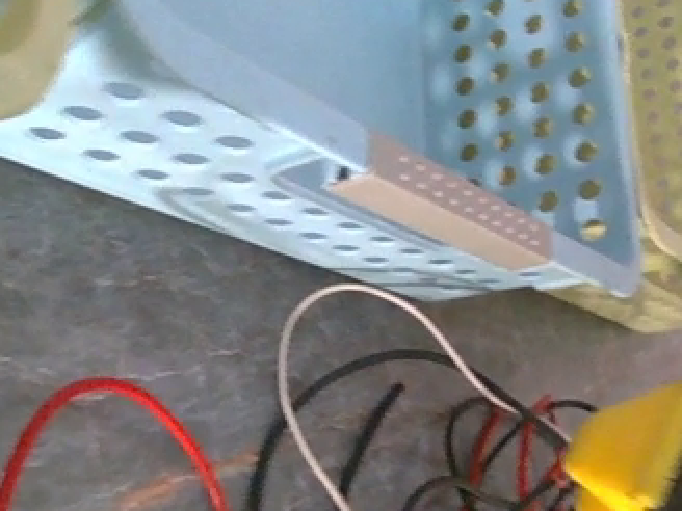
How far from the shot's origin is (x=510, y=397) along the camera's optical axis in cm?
34.3

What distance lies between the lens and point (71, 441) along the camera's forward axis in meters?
0.196

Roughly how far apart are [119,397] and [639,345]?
0.358 meters

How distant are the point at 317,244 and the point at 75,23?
0.398ft

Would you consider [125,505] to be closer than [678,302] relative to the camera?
Yes

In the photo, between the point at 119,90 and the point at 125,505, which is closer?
the point at 119,90

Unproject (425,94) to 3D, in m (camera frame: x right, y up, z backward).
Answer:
(0.035, 0.067, -0.352)

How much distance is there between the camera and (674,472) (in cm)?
17.7

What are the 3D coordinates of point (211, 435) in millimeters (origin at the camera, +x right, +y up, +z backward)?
(-37, -51, -229)

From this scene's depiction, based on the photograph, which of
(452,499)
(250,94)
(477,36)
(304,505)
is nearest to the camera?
(250,94)

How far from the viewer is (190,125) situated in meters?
0.177

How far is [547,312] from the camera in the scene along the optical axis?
0.403 meters

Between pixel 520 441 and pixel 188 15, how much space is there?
217mm

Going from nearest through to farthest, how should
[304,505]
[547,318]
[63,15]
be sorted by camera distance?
[63,15], [304,505], [547,318]

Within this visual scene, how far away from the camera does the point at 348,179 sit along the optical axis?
6.85 inches

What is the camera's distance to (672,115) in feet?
1.661

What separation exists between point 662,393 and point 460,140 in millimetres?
164

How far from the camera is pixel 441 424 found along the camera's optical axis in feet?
1.032

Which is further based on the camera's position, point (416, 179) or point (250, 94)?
point (416, 179)

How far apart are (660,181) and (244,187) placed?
360 mm

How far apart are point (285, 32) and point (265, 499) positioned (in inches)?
6.31

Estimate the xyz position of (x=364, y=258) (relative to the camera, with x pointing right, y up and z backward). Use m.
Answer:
(0.008, -0.001, -0.266)

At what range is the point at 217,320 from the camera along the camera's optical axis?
0.241 meters
